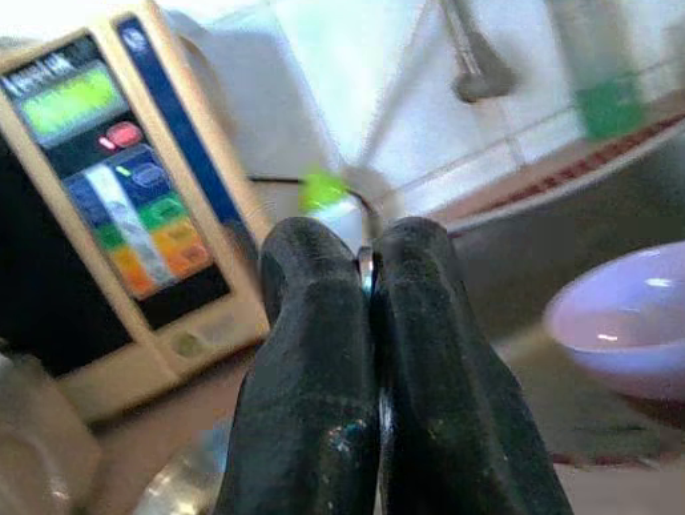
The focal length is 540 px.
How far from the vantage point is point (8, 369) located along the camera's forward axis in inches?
12.44

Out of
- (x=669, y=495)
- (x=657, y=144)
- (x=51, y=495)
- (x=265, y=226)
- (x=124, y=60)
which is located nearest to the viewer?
(x=669, y=495)

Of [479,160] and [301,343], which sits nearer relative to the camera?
[301,343]

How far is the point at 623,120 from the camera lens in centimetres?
58.1

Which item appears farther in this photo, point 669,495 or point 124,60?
point 124,60

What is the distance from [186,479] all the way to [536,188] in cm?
43.1

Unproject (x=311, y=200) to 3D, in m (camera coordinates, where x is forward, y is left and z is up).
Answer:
(0.487, 0.029, 0.052)

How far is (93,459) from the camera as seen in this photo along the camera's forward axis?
366 millimetres

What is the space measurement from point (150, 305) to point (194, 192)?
0.311 ft

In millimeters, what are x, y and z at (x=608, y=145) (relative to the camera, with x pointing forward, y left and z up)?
(573, -282, 119)

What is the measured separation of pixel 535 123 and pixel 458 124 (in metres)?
0.095

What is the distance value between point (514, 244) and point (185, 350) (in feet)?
1.083

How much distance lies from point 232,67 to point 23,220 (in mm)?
263

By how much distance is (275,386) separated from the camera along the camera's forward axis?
0.062m

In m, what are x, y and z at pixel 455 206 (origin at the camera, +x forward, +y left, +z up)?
(0.600, -0.125, 0.056)

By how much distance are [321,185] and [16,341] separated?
27.8cm

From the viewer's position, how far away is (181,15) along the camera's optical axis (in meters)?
0.520

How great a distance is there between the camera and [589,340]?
38.3 centimetres

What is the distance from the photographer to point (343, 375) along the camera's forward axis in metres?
0.062

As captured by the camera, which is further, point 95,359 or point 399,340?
point 95,359

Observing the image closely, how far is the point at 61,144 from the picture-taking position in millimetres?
371

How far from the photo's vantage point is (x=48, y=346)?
0.406m

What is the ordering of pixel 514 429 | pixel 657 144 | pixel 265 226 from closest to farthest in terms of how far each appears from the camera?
pixel 514 429 → pixel 265 226 → pixel 657 144
